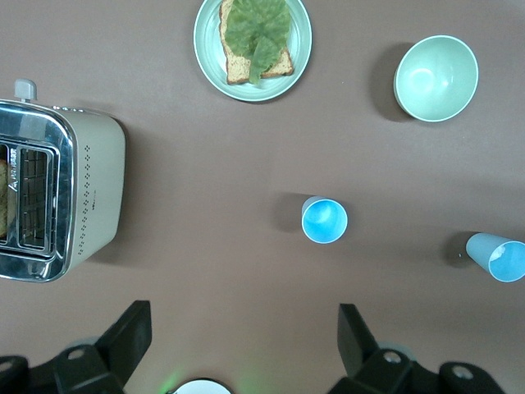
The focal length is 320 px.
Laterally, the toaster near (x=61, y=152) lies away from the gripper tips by 0.262 m to the left.
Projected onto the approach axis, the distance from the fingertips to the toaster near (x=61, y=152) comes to 0.266 m.
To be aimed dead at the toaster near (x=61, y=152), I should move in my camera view up.
